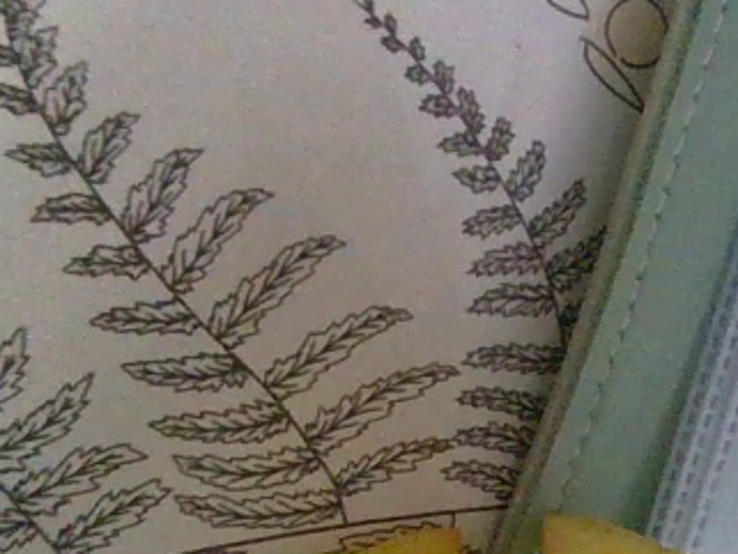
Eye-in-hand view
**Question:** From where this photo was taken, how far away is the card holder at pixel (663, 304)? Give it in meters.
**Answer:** Approximately 0.089 meters

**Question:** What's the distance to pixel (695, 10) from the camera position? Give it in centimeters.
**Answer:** Approximately 8.2 centimeters

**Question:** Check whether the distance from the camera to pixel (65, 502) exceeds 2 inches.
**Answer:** Yes

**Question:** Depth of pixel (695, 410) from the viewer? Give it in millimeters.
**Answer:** Approximately 91 millimeters

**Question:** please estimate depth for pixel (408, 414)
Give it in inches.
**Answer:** Approximately 3.5 inches

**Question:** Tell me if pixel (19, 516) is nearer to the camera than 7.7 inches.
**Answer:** Yes

